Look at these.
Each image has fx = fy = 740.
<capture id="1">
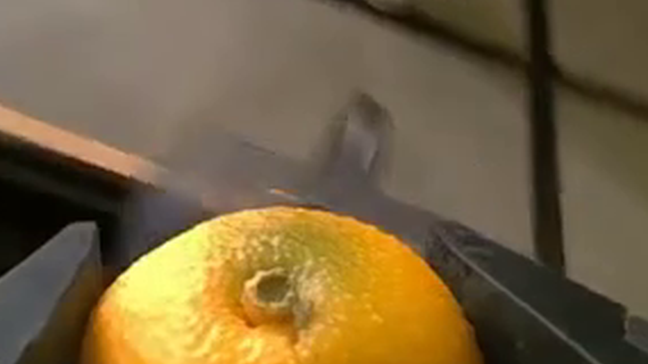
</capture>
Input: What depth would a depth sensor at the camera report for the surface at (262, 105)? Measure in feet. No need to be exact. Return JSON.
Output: {"estimate_ft": 5}
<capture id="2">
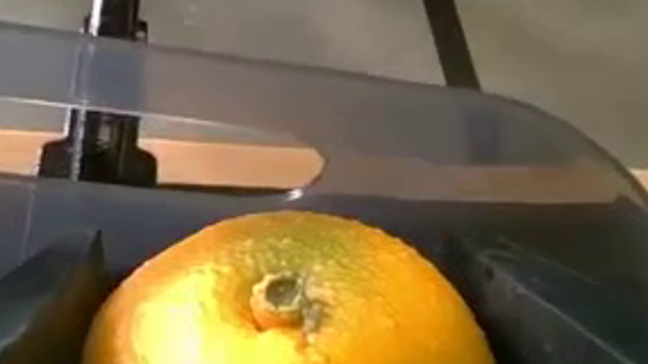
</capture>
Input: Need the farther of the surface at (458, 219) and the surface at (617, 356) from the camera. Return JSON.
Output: {"estimate": "surface at (458, 219)"}
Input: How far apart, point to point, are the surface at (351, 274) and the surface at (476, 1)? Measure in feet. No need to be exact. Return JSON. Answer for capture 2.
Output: {"estimate_ft": 5}
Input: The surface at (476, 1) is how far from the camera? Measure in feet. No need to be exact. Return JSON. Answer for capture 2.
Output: {"estimate_ft": 5}
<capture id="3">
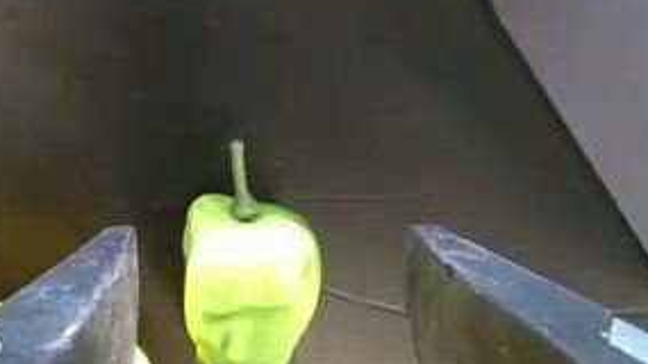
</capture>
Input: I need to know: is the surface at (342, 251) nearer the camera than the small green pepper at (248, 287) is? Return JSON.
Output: {"estimate": false}
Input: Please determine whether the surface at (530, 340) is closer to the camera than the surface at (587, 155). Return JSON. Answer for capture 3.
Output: {"estimate": true}
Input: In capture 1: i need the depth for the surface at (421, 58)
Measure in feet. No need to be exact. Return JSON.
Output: {"estimate_ft": 6}
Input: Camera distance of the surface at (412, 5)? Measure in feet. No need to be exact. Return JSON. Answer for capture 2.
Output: {"estimate_ft": 5}
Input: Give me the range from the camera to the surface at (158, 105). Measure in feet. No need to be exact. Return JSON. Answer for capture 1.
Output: {"estimate_ft": 5}
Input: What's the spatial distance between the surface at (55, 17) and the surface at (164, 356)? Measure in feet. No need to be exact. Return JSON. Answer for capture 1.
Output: {"estimate_ft": 5}
